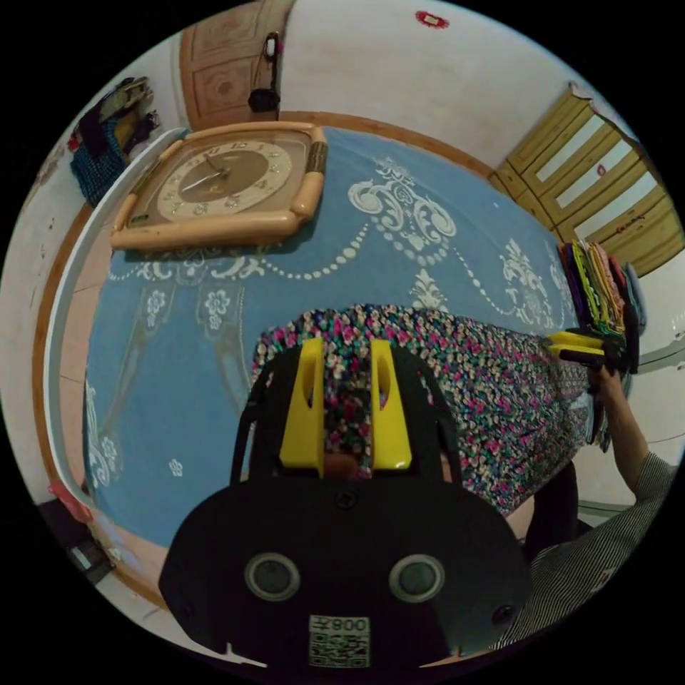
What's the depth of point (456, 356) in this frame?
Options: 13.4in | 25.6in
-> 13.4in
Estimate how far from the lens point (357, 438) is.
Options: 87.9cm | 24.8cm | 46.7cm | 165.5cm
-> 24.8cm
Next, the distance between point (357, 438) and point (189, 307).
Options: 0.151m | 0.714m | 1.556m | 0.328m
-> 0.328m
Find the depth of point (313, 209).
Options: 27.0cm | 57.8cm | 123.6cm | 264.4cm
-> 27.0cm
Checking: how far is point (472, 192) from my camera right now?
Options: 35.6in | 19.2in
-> 19.2in
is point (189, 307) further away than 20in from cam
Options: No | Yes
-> No
